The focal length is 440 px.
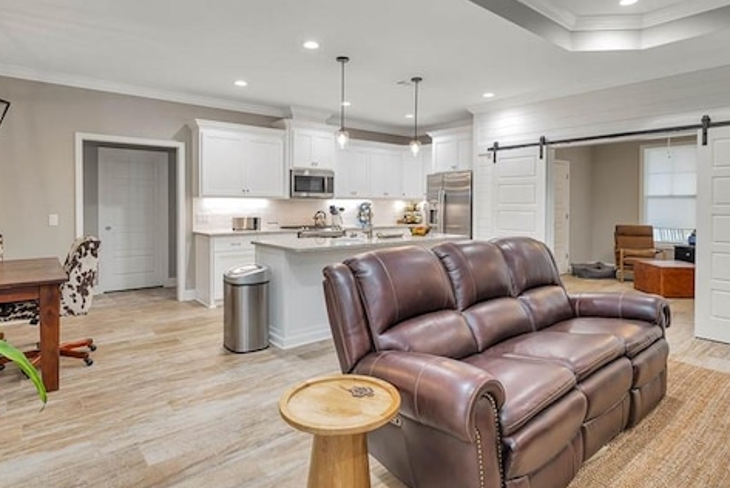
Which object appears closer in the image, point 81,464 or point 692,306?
point 81,464

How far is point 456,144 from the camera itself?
6.92 metres

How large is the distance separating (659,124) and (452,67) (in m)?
2.25

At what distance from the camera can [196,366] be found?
12.0 feet

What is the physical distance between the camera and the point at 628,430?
8.52 ft

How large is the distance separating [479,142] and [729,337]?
3671 millimetres

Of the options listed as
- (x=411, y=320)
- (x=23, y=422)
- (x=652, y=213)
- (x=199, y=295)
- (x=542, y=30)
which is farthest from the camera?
(x=652, y=213)

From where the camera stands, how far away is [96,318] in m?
5.08

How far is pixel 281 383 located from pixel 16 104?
14.2 feet

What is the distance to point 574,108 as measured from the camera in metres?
5.13

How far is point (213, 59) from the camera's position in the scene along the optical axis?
14.3ft

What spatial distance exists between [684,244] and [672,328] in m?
3.32

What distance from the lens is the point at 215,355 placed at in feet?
12.7

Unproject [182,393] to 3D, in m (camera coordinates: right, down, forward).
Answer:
(-1.27, 1.03, 3.18)

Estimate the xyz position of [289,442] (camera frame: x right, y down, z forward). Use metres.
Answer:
(-0.42, 1.10, 2.55)

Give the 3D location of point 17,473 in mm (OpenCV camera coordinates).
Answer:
(-1717, 1126, 2304)

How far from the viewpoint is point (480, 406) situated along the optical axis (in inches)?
65.4

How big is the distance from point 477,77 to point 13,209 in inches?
210

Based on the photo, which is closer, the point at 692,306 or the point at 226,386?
the point at 226,386

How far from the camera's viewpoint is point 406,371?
1862 millimetres

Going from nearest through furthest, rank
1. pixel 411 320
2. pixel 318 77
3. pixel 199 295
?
pixel 411 320 < pixel 318 77 < pixel 199 295

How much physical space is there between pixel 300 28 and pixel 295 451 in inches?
122

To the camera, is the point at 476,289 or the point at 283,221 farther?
the point at 283,221
